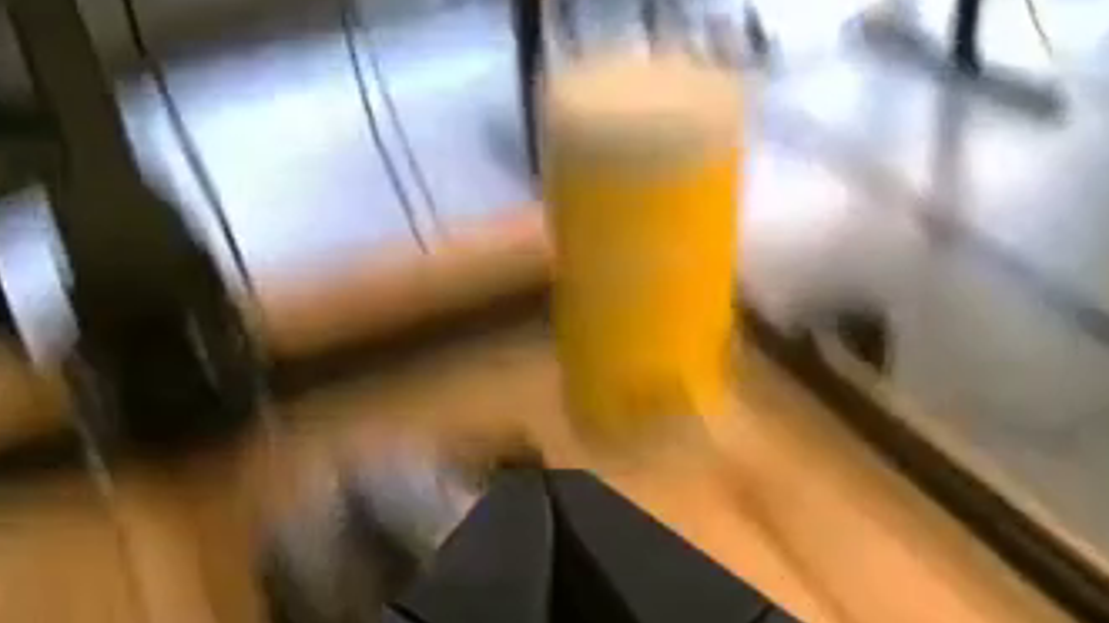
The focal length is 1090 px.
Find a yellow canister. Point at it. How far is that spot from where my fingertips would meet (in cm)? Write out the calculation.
Where the fingertips would meet: pixel (563, 507), depth ~ 10.9 cm
Yellow canister: pixel (641, 108), depth ~ 53.7 cm
Forward = object depth - fingertip depth = 53.7 - 10.9 = 42.8 cm
Right of the fingertips ~ 8.0 cm
Down from the fingertips ~ -12.4 cm
Total distance = sqrt(forward**2 + right**2 + down**2) = sqrt(42.8**2 + 8.0**2 + (-12.4)**2) = 45.3 cm
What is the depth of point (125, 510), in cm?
65.1
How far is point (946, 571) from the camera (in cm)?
54.2
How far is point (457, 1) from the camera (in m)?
3.720
